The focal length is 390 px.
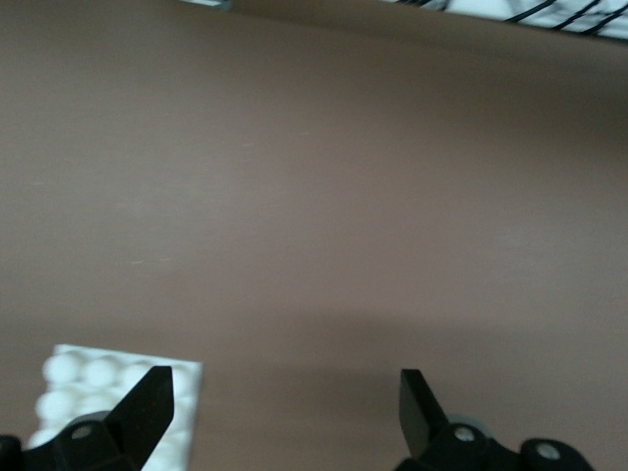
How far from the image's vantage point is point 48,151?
1.206 ft

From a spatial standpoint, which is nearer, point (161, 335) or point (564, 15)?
point (161, 335)

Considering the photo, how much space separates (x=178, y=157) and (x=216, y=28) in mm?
135

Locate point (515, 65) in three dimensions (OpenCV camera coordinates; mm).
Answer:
(207, -175, 393)

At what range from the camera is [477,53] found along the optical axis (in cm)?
39.2

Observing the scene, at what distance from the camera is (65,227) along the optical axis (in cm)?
36.3

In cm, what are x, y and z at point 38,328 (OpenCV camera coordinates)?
(-25.5, 8.7, 35.6)

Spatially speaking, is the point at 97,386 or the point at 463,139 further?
the point at 463,139

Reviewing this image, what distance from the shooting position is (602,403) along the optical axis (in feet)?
1.225

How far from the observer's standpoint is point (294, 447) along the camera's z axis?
0.358 meters

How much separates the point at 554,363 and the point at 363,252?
0.217m

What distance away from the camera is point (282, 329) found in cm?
36.5

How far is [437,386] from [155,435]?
0.301m

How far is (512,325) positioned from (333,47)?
1.076 ft

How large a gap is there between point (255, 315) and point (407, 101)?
0.849ft

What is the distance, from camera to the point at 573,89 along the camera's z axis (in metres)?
0.394

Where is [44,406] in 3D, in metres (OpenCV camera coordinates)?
(-0.244, 0.155, 0.348)

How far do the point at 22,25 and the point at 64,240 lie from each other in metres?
0.215

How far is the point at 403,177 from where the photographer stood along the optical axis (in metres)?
0.380

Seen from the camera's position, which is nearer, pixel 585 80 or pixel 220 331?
pixel 220 331

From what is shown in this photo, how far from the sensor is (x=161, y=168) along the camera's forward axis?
0.371m
